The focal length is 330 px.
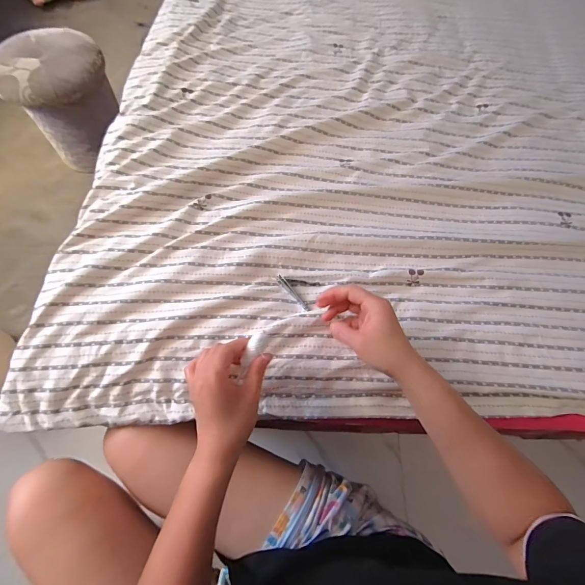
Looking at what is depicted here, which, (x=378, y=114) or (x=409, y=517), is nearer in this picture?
(x=378, y=114)

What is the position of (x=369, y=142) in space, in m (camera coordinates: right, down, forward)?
(0.143, -0.279, 0.614)

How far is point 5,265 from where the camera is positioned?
110.4 centimetres

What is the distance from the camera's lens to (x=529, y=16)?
2.788ft

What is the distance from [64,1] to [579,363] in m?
2.496

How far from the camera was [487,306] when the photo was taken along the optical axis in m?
0.490

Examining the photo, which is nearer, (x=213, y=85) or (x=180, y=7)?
(x=213, y=85)

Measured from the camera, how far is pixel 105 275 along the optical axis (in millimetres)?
478

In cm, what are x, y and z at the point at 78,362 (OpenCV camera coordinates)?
(-28.5, 9.3, 44.0)

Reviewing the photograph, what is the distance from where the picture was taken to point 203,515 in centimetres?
32.2

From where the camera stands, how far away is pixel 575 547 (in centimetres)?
30.6

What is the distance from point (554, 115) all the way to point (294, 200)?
0.589 m

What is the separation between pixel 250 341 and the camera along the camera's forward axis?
381 mm

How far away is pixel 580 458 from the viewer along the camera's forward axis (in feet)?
3.017

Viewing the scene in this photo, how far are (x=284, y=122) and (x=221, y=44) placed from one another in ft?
0.943

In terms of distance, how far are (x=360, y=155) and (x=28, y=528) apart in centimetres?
71.8

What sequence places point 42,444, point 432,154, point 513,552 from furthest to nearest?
1. point 42,444
2. point 432,154
3. point 513,552

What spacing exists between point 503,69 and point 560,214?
39.9 cm

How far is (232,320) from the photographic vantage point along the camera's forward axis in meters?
0.452

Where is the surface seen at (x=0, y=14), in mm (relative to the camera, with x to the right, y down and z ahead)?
(-1365, -1298, 1543)

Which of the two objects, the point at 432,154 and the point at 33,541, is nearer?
the point at 33,541

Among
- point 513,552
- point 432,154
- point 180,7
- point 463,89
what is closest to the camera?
point 513,552

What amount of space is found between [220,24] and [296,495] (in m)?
0.971
